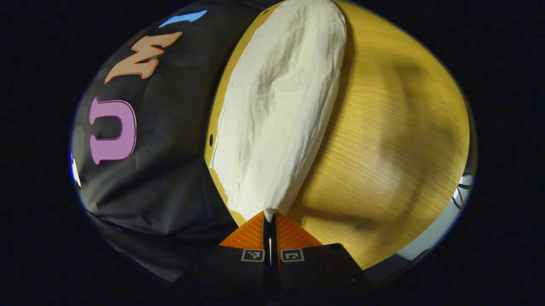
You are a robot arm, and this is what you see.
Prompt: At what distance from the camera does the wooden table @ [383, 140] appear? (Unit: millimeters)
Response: Around 87 millimeters

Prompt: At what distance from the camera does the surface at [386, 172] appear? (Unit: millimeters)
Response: Around 84 millimeters

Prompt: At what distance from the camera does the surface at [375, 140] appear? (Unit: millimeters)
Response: Around 93 millimeters

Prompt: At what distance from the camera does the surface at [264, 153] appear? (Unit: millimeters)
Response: Around 214 millimeters

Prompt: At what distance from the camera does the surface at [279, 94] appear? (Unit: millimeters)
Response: Around 185 millimeters

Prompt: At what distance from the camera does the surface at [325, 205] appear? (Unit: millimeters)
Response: Around 134 millimeters

